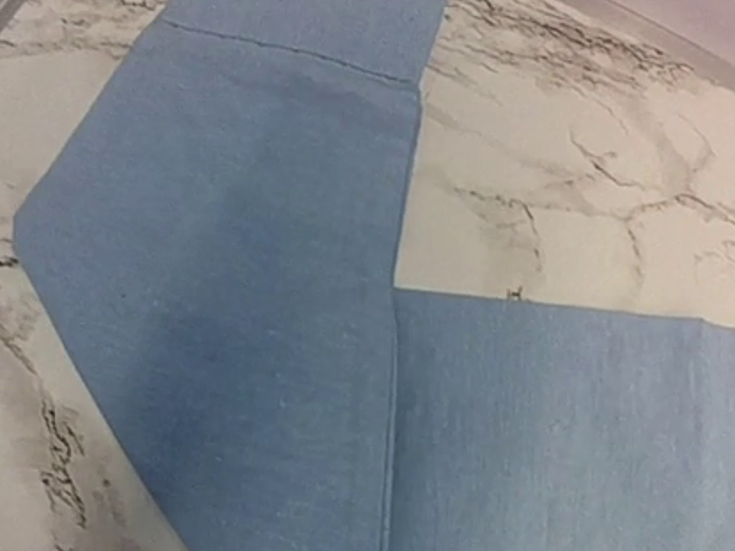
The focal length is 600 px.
Question: I'd like to know the distance between the spot at x=9, y=392 and the spot at x=714, y=298.
A: 0.263 meters
B: 0.499 meters
Answer: A

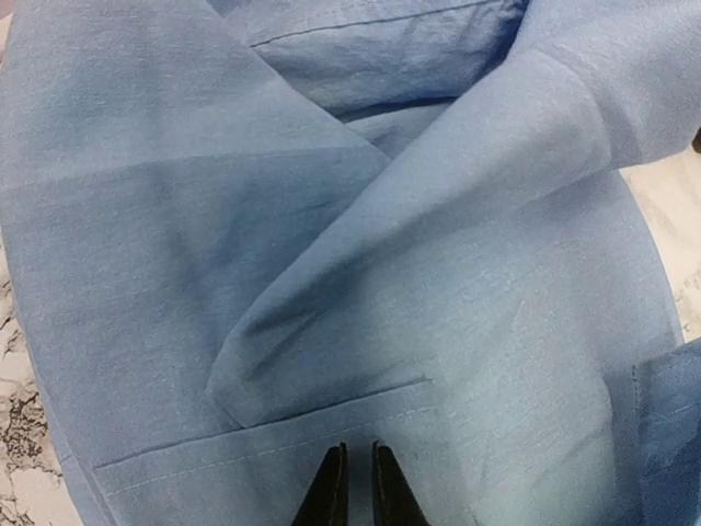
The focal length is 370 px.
Question: I'd like to know the distance between the spot at x=173, y=91 and the spot at x=404, y=230.
A: 0.073 meters
B: 0.150 meters
Answer: A

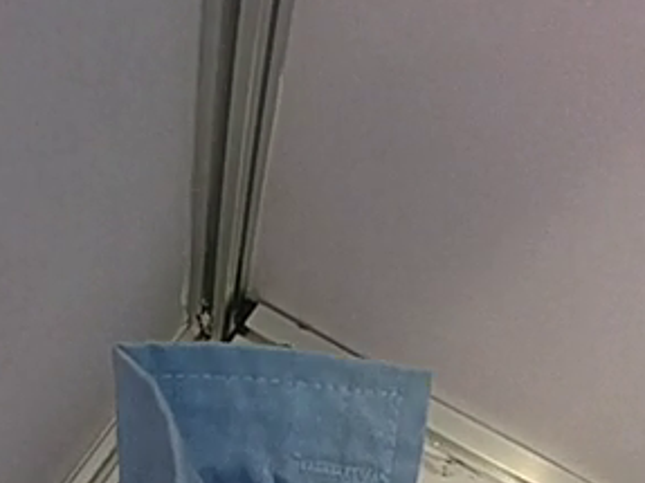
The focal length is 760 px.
Question: I'd like to know the distance between the spot at x=353, y=457 and the spot at x=261, y=43.
A: 0.283 meters
B: 0.180 meters
C: 0.115 meters
D: 0.444 meters
Answer: A

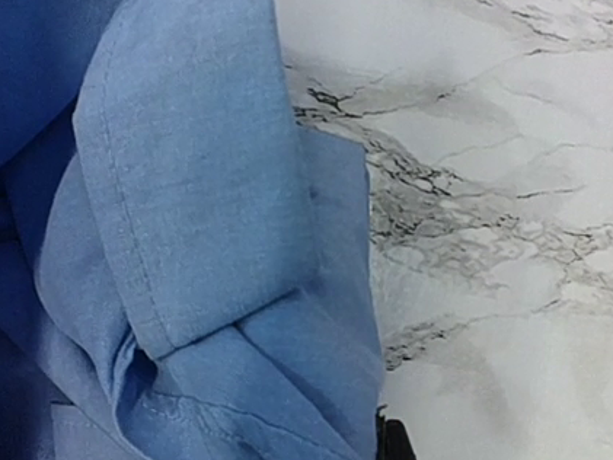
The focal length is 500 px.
Question: I'd like to know the distance between the spot at x=574, y=293 and the spot at x=29, y=271.
A: 0.215 meters
B: 0.314 meters
Answer: A

